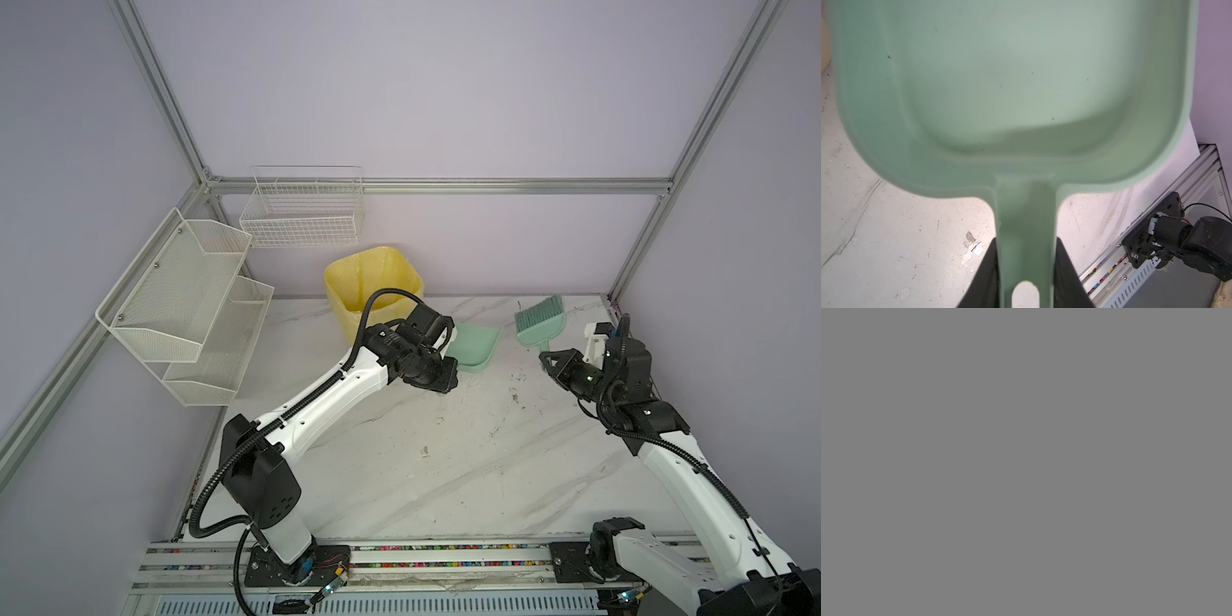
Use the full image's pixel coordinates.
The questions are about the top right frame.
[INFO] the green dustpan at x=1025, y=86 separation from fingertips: 8.0 cm.
